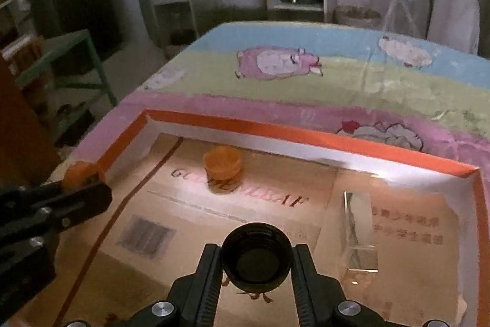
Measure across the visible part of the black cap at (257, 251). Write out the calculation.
Real size ≈ 3.2 cm
Endpoints: (257, 222), (257, 294)
Size in pixels = 294 − 222 = 72 px
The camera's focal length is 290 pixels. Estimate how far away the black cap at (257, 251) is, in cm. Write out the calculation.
Depth = focal length × real size / size in pixels = 290 × 3.2 / 72 = 12.9 cm
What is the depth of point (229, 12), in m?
1.741
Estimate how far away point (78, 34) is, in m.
1.184
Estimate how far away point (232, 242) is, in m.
0.125
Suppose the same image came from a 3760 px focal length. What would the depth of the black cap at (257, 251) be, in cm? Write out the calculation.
Depth = focal length × real size / size in pixels = 3760 × 3.2 / 72 = 167.1 cm
